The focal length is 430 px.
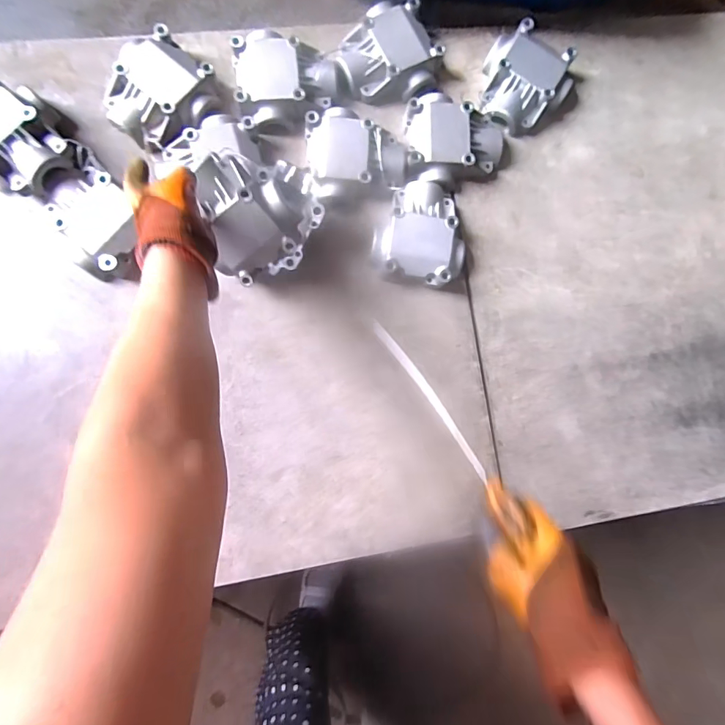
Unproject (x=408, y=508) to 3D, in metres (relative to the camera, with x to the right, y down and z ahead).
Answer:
(0.070, 0.222, 0.657)

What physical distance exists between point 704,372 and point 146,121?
0.92 metres

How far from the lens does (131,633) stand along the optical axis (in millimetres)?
153

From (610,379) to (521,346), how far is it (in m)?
0.15

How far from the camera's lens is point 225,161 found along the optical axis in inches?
20.79

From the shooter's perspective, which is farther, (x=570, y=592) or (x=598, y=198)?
(x=598, y=198)

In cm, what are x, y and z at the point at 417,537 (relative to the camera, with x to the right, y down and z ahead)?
(8.4, 26.8, 65.9)

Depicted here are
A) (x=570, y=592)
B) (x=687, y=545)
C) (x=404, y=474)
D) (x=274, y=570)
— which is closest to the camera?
(x=570, y=592)

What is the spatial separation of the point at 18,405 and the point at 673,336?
0.97 m

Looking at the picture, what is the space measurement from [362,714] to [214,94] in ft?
4.14

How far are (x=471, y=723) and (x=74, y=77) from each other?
4.908 ft

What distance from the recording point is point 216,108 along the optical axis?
643 millimetres

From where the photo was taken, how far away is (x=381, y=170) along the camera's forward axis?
62.0 cm

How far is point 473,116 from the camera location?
0.66 m

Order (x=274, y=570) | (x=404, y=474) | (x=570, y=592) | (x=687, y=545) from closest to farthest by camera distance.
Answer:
(x=570, y=592) < (x=274, y=570) < (x=404, y=474) < (x=687, y=545)

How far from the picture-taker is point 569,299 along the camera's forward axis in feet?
2.18

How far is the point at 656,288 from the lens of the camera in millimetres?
683

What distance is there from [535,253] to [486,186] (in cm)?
13.0

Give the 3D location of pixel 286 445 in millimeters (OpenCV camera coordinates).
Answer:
(-108, 118, 615)

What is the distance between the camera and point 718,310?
69.8cm

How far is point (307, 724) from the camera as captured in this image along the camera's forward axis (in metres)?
0.56

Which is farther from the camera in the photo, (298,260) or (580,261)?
(580,261)
